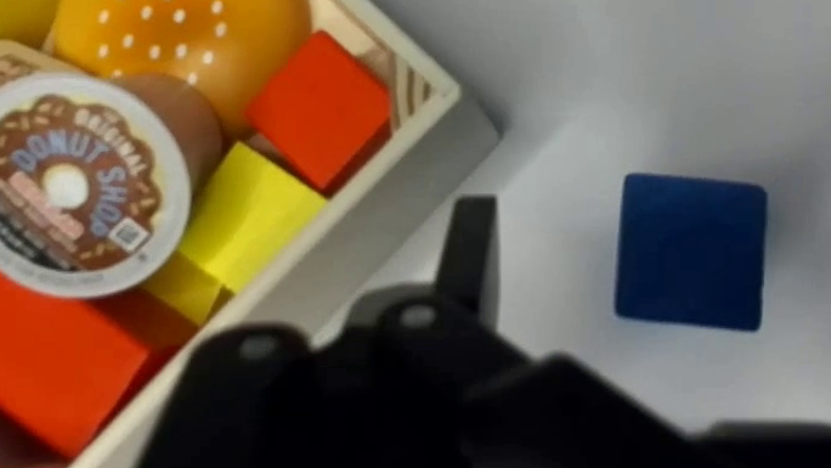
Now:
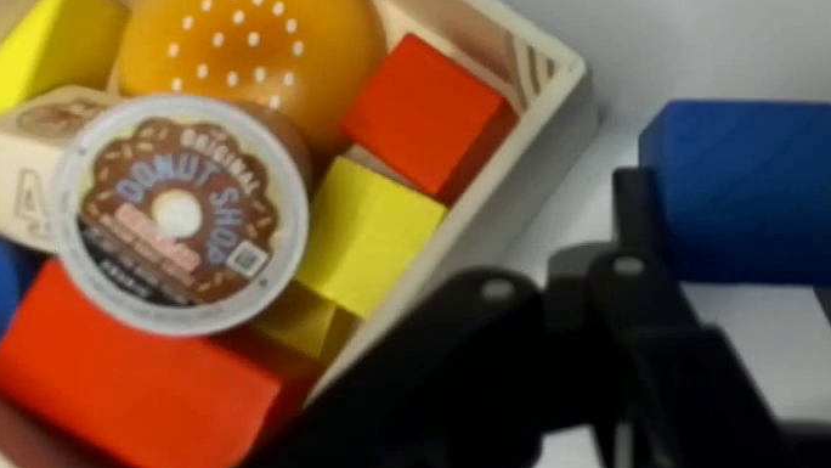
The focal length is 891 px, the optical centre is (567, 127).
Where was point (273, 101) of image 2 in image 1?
[191, 77]
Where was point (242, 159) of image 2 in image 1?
[131, 142]
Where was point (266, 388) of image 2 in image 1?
[135, 354]
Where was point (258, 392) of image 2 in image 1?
[127, 356]
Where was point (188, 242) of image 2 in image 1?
[74, 213]
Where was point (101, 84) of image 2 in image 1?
[38, 40]
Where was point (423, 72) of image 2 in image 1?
[328, 69]
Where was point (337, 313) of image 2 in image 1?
[221, 286]
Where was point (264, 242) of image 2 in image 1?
[145, 220]
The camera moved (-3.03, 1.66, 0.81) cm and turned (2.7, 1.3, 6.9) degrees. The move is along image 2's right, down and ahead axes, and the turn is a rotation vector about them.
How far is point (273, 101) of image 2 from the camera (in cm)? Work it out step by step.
Same point in image 1: (191, 77)
Lens distortion: small
With the camera's turn undone = (191, 77) rotated by (-2.7, -1.3, -6.9) degrees = (166, 166)
Disparity in x = 166 - 273 = -107 px
Pixels from centre = 166 - 567 = -401 px
Depth = (focal length × move right - pixels from centre × move ahead) / disparity = (891 × (-3.03) - (-401) × 0.81) / (-107) = (-2699.73 - (-324.81)) / (-107) = -2374.92 / (-107) = 22.2 cm
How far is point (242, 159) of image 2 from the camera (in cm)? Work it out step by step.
Same point in image 1: (131, 142)
Lens distortion: small
With the camera's turn undone = (131, 142) rotated by (-2.7, -1.3, -6.9) degrees = (112, 239)
Disparity in x = 112 - 242 = -130 px
Pixels from centre = 112 - 567 = -455 px
Depth = (focal length × move right - pixels from centre × move ahead) / disparity = (891 × (-3.03) - (-455) × 0.81) / (-130) = (-2699.73 - (-368.55)) / (-130) = -2331.18 / (-130) = 17.9 cm
